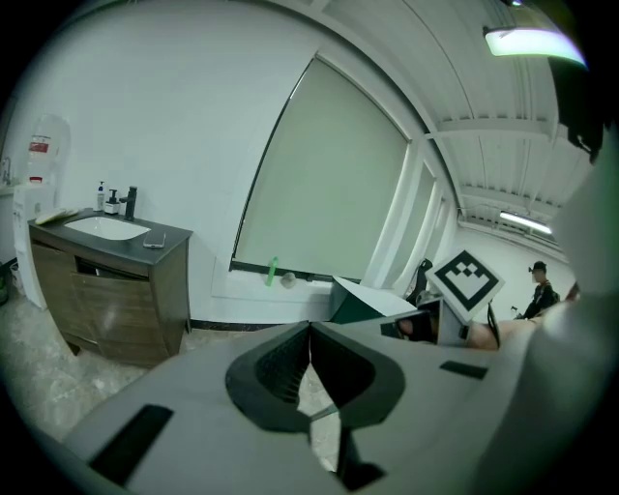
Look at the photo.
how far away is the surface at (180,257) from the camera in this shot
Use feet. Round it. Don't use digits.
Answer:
Two feet.
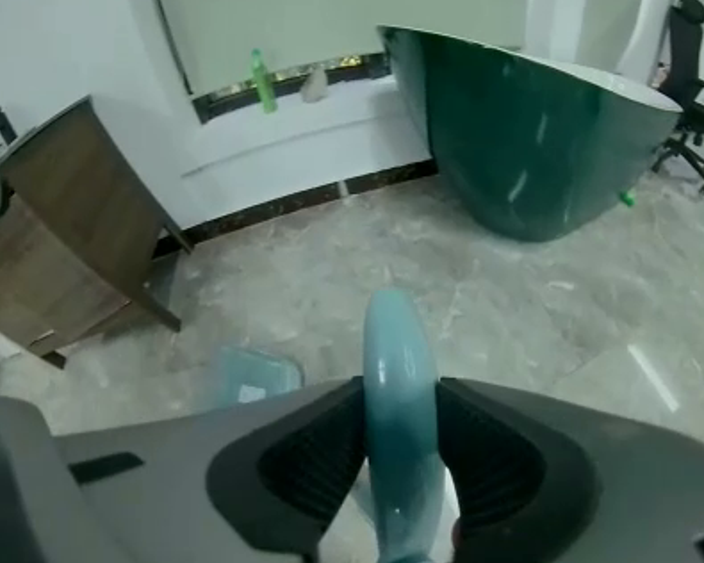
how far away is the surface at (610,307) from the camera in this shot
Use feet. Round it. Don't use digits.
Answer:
Two feet.
